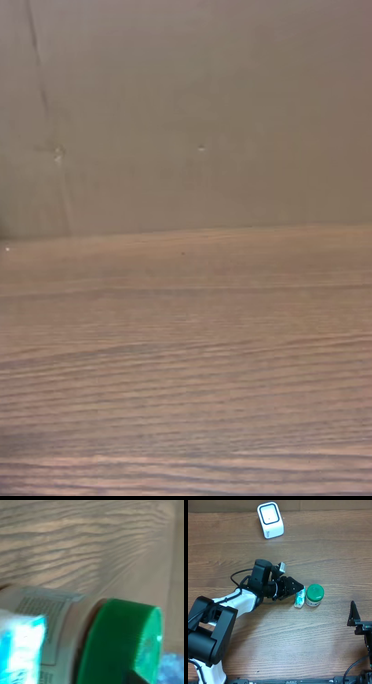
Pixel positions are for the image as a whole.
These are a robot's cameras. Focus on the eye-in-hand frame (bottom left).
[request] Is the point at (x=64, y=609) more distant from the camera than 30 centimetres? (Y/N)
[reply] N.
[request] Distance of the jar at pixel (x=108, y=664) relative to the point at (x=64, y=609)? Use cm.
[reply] I get 3.2 centimetres.
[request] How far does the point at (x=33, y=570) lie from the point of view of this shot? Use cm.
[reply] It's 19.5 centimetres away.
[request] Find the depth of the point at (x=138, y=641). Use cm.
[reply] About 12.2 centimetres from the camera.
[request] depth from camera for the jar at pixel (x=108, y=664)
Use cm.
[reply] Roughly 11.9 centimetres.
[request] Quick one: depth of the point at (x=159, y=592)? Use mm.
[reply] About 684 millimetres.
